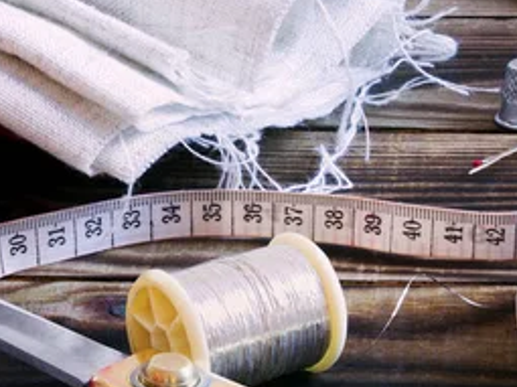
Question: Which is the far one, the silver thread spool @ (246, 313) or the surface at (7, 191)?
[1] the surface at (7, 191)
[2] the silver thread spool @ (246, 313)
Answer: 1

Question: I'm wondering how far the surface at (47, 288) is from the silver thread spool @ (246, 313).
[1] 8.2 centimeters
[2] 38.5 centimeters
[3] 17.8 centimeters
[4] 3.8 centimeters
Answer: 1

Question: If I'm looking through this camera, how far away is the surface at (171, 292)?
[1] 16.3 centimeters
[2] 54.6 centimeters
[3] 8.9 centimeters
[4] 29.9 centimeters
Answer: 2

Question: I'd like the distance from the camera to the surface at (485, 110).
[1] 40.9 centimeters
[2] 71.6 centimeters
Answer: 2

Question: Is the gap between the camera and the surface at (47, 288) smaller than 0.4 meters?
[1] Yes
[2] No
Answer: 2

